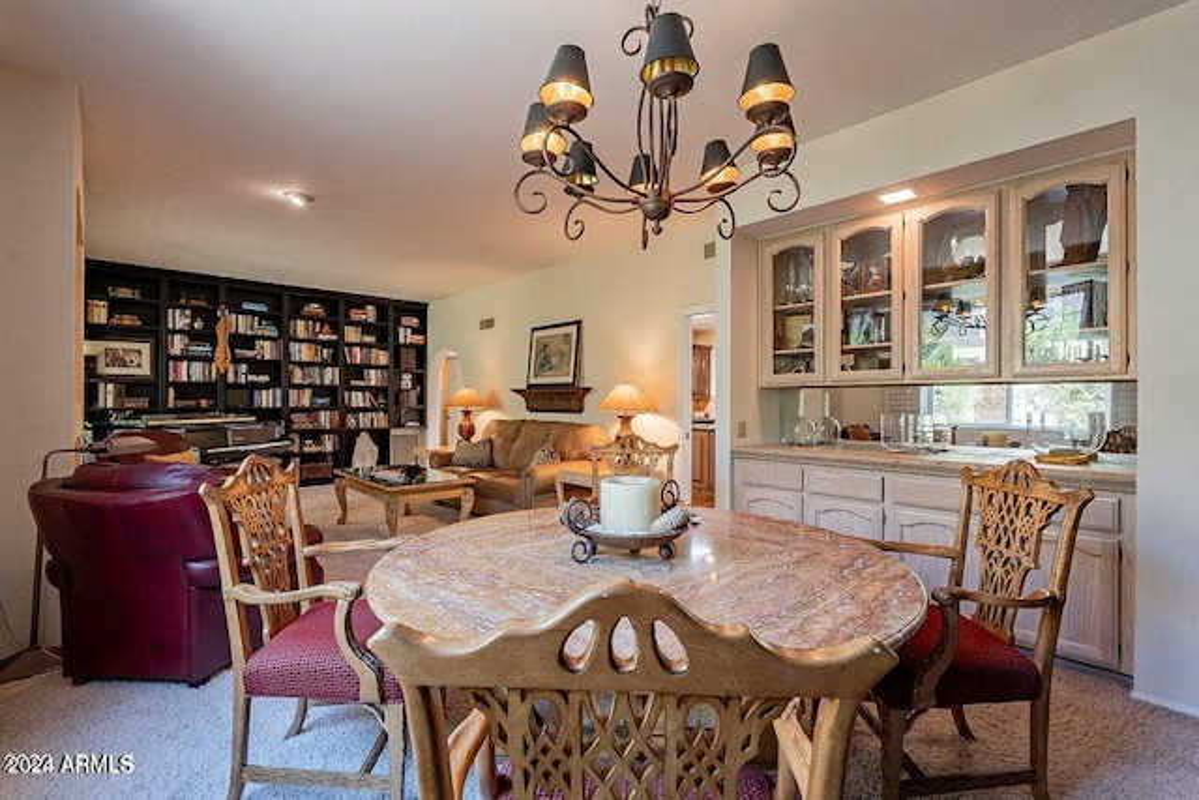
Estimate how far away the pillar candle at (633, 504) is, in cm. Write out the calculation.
Endpoints: (599, 504), (660, 504)
Actual size ≈ 15.7 cm
Apparent size = 660 - 599 = 61 px
Focal length ≈ 600 px
Depth = focal length × actual size / apparent size = 600 × 15.7 / 61 = 154.4 cm
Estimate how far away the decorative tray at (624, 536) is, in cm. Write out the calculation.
Endpoints: (559, 521), (695, 515)
Actual size ≈ 33.7 cm
Apparent size = √((695 - 559)² + (521 - 515)²) = 136 px
Depth = focal length × actual size / apparent size = 600 × 33.7 / 136 = 148.7 cm
